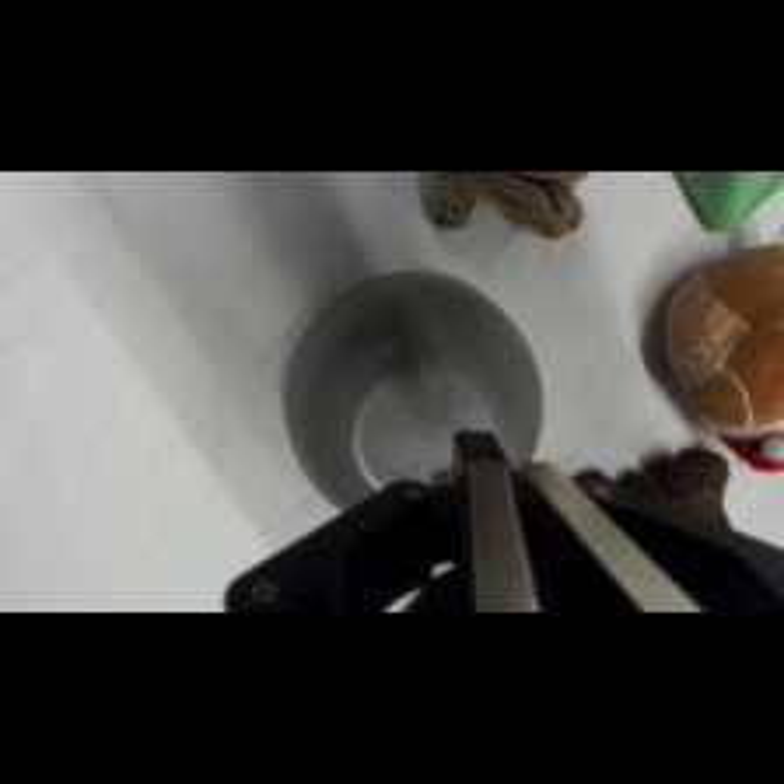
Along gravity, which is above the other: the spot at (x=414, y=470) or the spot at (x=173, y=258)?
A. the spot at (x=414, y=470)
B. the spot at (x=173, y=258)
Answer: A. the spot at (x=414, y=470)
